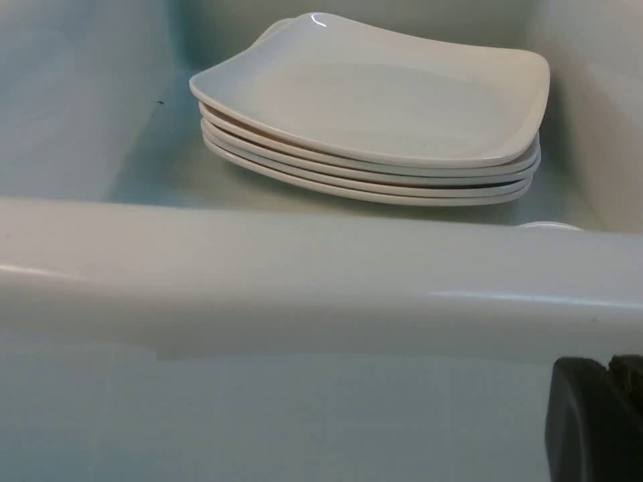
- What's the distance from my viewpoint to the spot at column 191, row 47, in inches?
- 23.6in.
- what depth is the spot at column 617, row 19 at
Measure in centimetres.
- 42.5cm.
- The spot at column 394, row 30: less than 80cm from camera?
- Yes.
